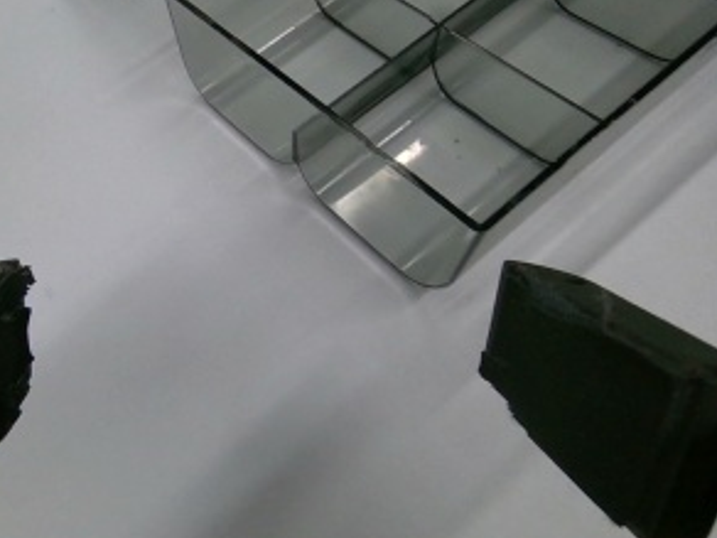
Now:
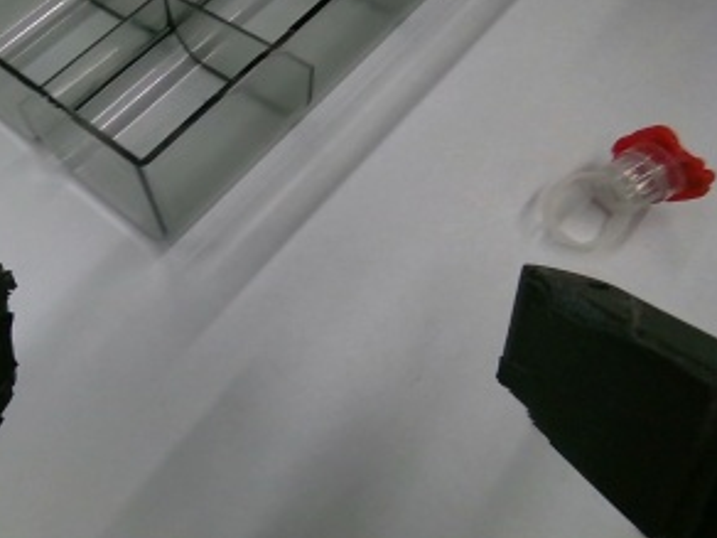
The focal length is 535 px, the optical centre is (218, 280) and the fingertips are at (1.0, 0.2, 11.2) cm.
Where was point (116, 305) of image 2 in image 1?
[369, 346]
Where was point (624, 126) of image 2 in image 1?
out of view
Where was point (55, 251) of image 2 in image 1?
[302, 281]
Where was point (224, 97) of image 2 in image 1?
[560, 169]
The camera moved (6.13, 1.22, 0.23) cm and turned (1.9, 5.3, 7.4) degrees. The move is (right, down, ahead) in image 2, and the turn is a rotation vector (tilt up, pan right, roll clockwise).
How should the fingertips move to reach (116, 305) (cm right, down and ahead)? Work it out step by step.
Match in image 1: (369, 346)
Lens distortion: small
Without the rotation = (369, 346) rotated by (-1.9, -5.3, -7.4) degrees = (326, 346)
Shift in x = 326 - 116 = 210 px
Pixels from centre = 326 - 218 = 108 px
Depth = (focal length × move right - pixels from centre × move ahead) / shift = (535 × 6.13 - 108 × 0.23) / 210 = (3279.55 - 24.84) / 210 = 3254.71 / 210 = 15.5 cm
Right of the camera = (x - centre x) × depth / focal length = (116 - 218) × 15.5 / 535 = -3.0 cm
Down from the camera = (y - centre y) × depth / focal length = (305 - 280) × 15.5 / 535 = 0.7 cm
From the fingertips = (right, down, depth) - fingertips = (-3.0, 0.7, 15.5) - (1.0, 0.2, 11.2) = (-4.0, 0.5, 4.3) cm
Between the fingers? no
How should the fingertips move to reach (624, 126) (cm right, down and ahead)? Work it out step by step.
Match in image 1: out of view, so can't triangulate
Depth by eye ≈ 16.1 cm
Right of the camera ≈ 12.4 cm
Down from the camera ≈ -4.7 cm
From the fingertips = (right, down, depth) - fingertips = (12.4, -4.7, 16.1) - (1.0, 0.2, 11.2) = (11.4, -4.9, 4.9) cm
Between the fingers? no
